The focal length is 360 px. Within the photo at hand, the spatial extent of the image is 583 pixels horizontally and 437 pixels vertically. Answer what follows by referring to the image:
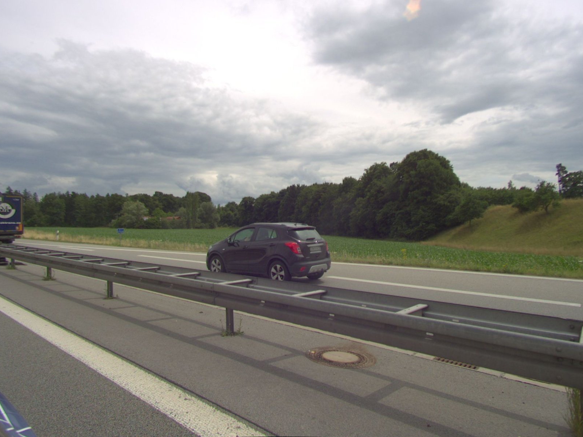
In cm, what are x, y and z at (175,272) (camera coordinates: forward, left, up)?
(1236, 397, -181)

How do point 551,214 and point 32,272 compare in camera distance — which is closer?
point 32,272

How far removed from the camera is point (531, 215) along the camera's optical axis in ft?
256

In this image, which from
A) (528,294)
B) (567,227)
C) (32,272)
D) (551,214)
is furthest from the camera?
(551,214)

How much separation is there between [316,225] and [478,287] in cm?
430

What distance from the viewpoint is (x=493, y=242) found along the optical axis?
248 feet

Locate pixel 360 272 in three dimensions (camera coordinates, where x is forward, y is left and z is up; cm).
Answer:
(825, -155, -119)

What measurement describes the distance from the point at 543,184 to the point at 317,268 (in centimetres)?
8350

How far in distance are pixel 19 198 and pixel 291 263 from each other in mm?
28991

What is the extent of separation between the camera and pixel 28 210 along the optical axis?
2887 centimetres

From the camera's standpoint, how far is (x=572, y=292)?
8.57 metres

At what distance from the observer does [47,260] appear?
9405 millimetres

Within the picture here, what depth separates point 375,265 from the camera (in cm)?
877

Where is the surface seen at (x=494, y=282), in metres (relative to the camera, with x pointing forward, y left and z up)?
(9.92, -5.46, -1.67)

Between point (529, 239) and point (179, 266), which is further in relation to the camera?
point (529, 239)

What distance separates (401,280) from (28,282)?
10.3 meters

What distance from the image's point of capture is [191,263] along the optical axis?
15.1 m

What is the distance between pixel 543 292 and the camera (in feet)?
28.3

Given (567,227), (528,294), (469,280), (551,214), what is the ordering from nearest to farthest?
(528,294) → (469,280) → (567,227) → (551,214)

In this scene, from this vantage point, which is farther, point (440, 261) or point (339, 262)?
point (440, 261)

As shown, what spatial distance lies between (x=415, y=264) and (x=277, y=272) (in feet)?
22.0

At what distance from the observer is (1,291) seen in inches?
312

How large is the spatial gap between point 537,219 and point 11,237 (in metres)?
85.5
